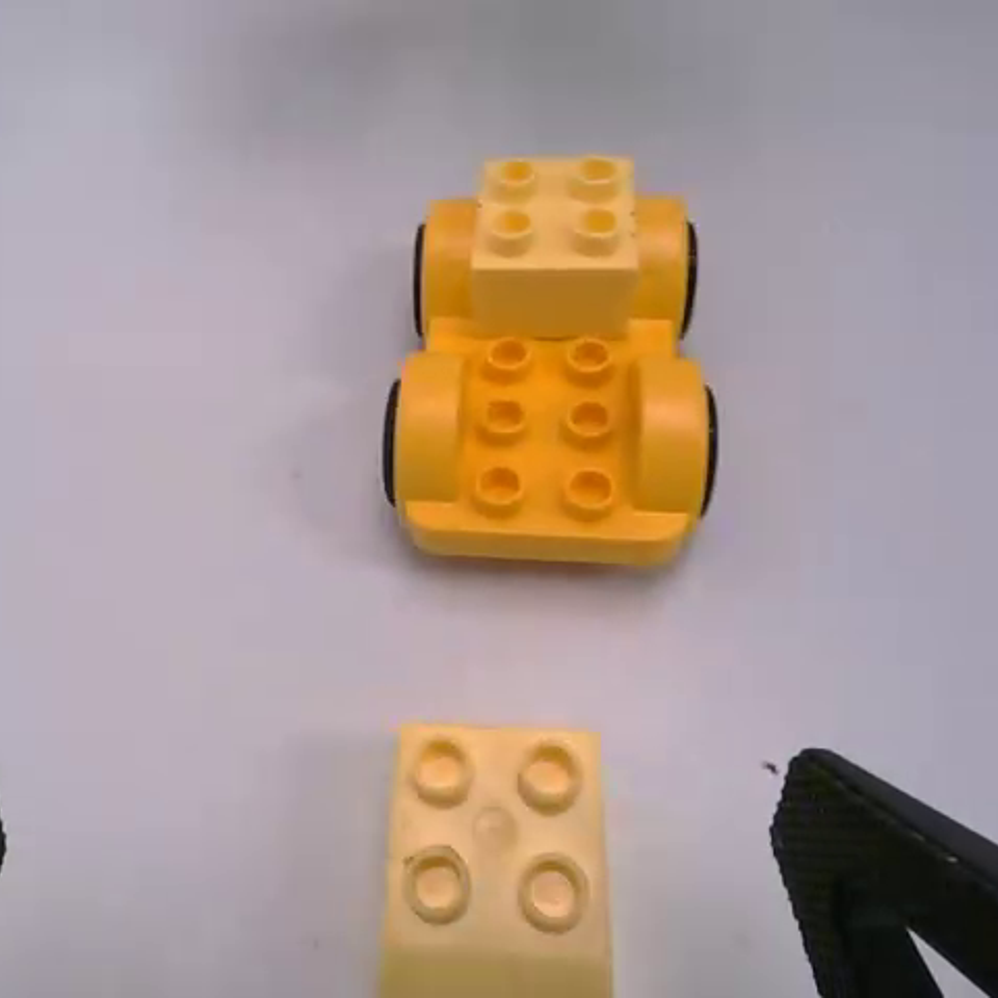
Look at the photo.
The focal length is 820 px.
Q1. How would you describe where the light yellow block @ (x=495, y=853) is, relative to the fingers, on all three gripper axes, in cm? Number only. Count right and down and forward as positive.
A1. [1.5, 2.3, 1.2]

